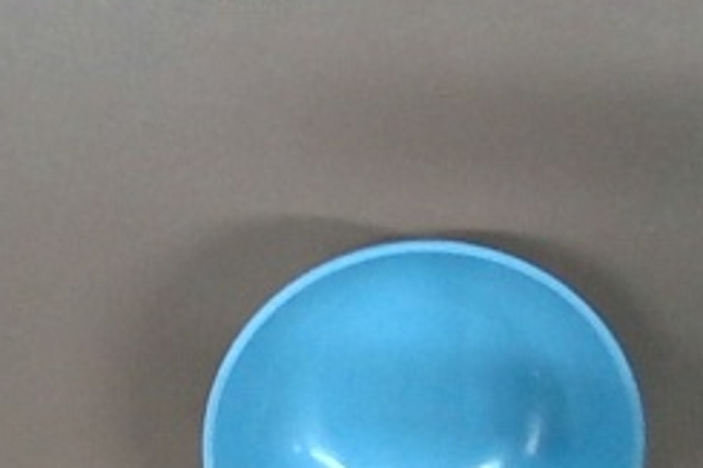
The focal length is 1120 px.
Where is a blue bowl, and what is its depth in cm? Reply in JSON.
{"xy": [420, 434], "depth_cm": 39.5}
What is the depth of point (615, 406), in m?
0.348
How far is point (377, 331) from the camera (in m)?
0.381
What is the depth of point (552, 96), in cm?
36.8
